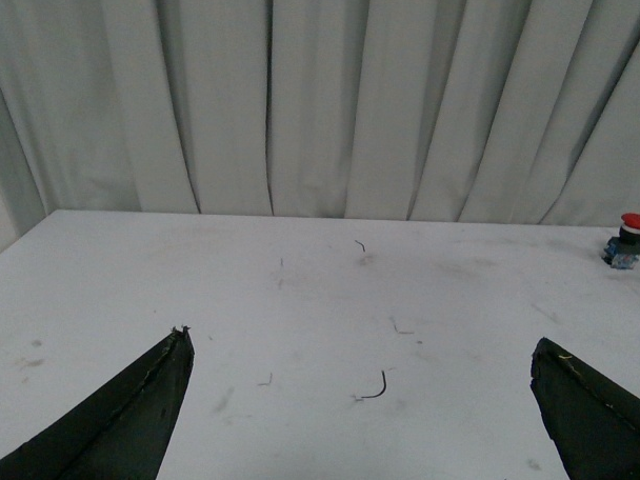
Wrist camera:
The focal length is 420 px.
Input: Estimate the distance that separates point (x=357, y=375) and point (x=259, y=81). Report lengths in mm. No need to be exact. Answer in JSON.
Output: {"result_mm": 400}
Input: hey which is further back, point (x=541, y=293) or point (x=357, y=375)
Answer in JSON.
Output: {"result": "point (x=541, y=293)"}
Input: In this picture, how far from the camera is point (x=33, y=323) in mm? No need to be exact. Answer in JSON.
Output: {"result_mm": 473}
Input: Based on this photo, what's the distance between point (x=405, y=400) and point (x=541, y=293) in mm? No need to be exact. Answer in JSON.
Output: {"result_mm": 277}
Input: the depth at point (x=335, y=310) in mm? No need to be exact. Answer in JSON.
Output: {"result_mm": 512}
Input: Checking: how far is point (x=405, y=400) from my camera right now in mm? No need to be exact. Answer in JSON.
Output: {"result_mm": 398}
